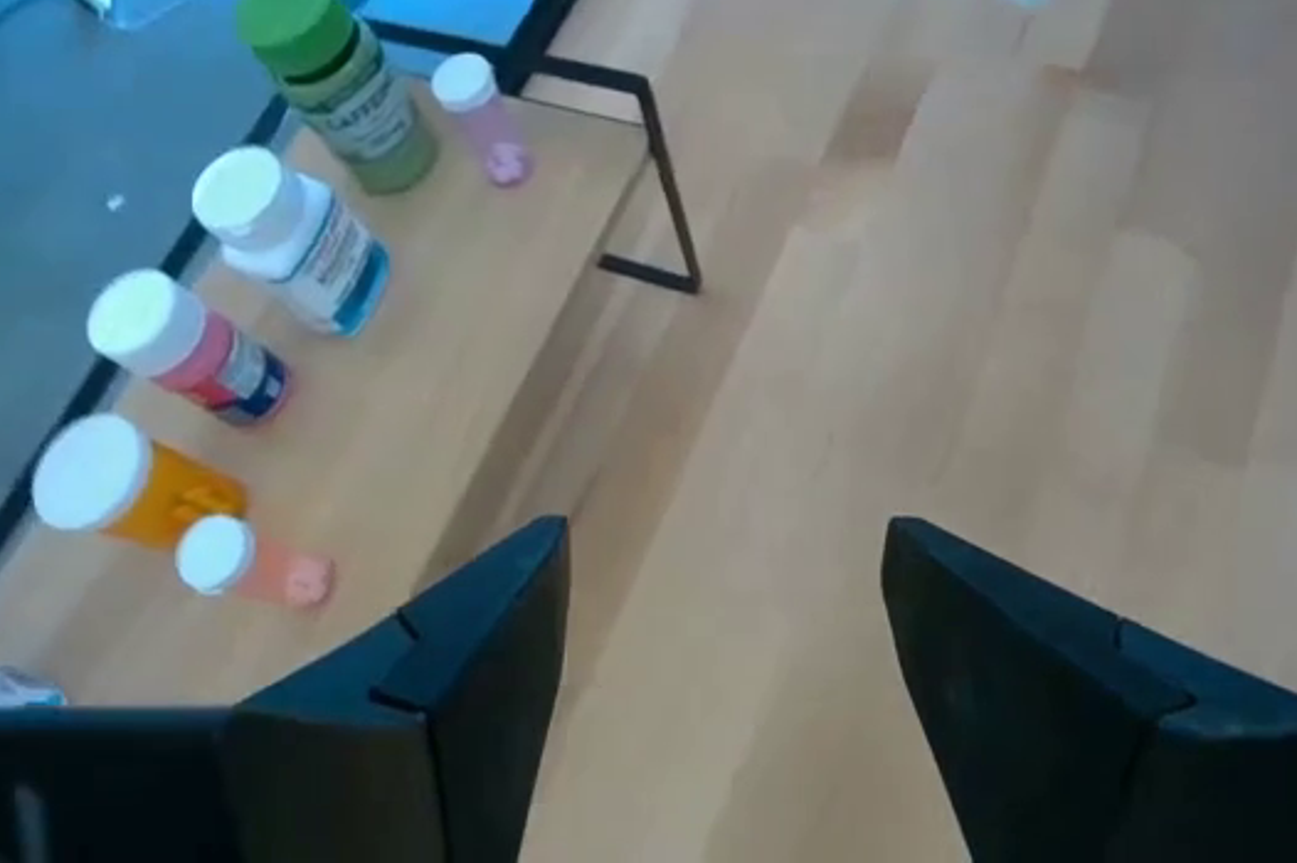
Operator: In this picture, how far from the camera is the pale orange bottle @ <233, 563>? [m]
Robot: Seen from the camera, the pale orange bottle @ <233, 563> lies at a depth of 0.276 meters.
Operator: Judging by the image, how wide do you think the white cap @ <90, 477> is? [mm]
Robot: The white cap @ <90, 477> is roughly 46 millimeters across.
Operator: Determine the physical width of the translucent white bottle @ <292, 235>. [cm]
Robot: The real width of the translucent white bottle @ <292, 235> is roughly 4.9 centimeters.
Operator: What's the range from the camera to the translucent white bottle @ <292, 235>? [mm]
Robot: The translucent white bottle @ <292, 235> has a depth from the camera of 325 millimeters.
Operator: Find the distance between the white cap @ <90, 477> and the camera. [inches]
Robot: Along the camera's viewing axis, the white cap @ <90, 477> is 11.6 inches out.
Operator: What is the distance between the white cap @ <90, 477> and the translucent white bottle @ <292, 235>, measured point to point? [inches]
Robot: The actual distance between the white cap @ <90, 477> and the translucent white bottle @ <292, 235> is close to 4.7 inches.
